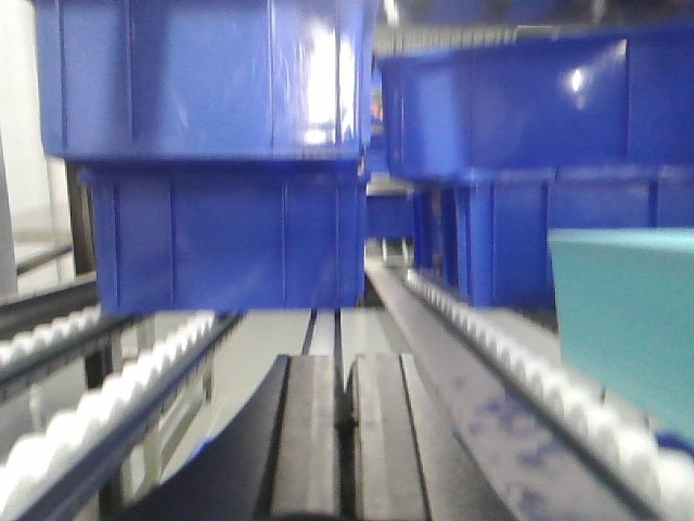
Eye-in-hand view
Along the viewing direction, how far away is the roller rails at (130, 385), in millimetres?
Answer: ~401 mm
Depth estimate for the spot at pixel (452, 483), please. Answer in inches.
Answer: ~2.9 in
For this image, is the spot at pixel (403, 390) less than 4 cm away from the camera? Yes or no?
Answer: no
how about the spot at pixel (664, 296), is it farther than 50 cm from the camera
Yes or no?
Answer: no
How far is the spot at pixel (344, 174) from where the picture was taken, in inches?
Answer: ~23.8 in
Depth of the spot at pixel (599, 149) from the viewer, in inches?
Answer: ~27.7 in
